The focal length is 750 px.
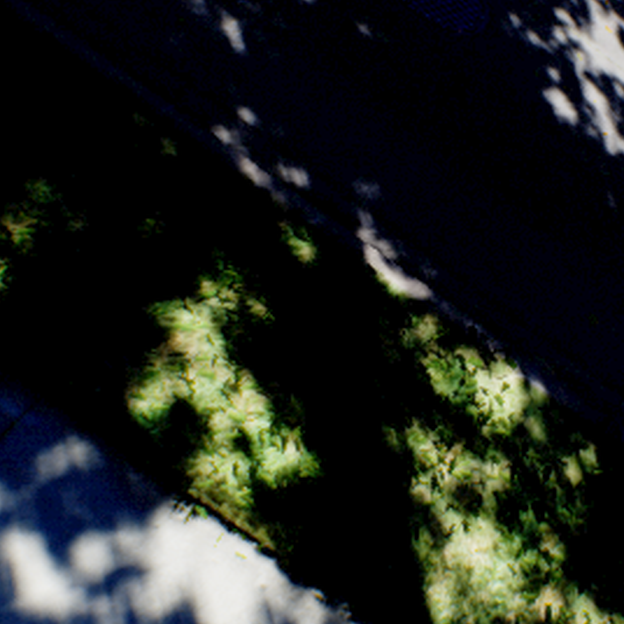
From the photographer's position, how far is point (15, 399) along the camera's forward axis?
4.19 m

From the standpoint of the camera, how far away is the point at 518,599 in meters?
4.39

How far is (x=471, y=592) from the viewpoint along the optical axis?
434 cm

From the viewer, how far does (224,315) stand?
15.5 ft

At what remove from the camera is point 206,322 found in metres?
4.61

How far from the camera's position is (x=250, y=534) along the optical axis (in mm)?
4175

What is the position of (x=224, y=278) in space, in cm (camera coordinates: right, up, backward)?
(-51, 23, -486)

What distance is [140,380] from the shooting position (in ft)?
14.4

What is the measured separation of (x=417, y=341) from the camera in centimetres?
506

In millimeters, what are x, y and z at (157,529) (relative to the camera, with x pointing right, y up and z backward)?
(-729, -1074, -4067)

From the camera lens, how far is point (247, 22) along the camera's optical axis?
6.22 m

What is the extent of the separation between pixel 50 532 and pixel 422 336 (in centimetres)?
244

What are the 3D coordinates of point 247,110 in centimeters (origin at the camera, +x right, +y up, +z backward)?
(-45, 155, -576)
